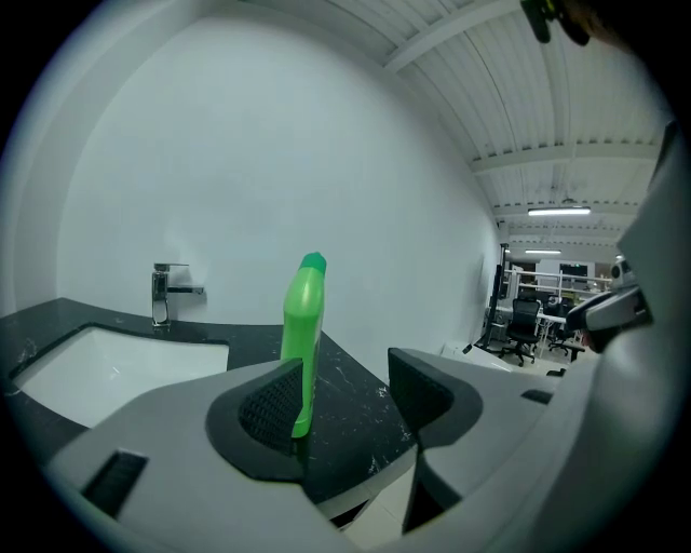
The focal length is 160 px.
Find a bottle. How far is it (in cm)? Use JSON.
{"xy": [302, 323], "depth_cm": 14.8}
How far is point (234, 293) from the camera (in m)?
0.445
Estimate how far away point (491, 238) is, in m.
2.514
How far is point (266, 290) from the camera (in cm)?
50.1
